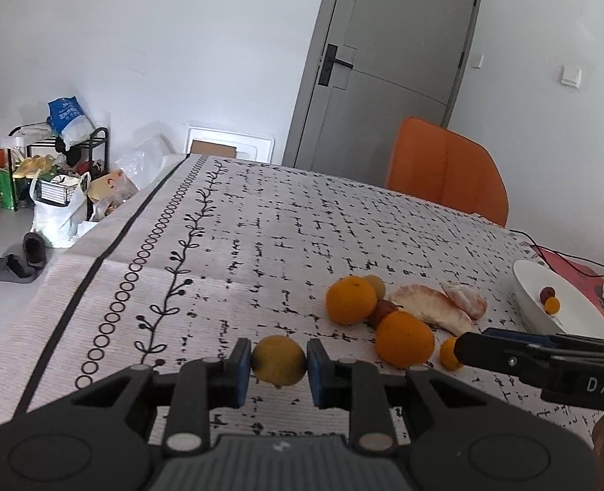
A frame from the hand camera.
What's the camera depth reading for the yellowish fruit at x=279, y=361? 5.0 inches
Can you tell how far the tablecloth at x=284, y=238 is from the camera? 12.7 inches
Check whether the distance from the camera to point x=163, y=310 exceeds 10 inches. nope
Which is further off, point x=412, y=120 or point x=488, y=353? point x=412, y=120
If I'm looking through this camera, how far away is point x=206, y=204? 14.2 inches
which is nearer, point x=399, y=50 or point x=337, y=450 point x=337, y=450
Quick one: depth of point x=465, y=42? 57.6 inches
